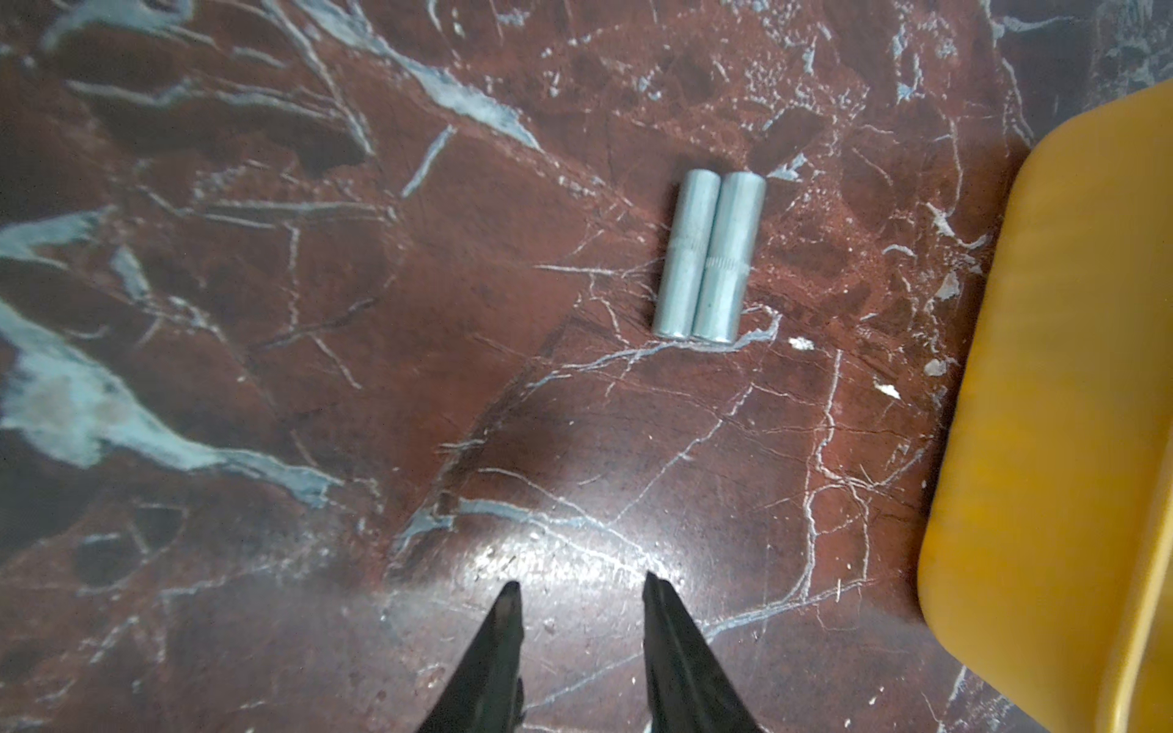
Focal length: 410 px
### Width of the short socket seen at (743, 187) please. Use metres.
0.013

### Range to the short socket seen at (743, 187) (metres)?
0.122

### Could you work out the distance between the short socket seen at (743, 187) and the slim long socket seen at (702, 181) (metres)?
0.012

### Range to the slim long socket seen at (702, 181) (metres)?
0.121

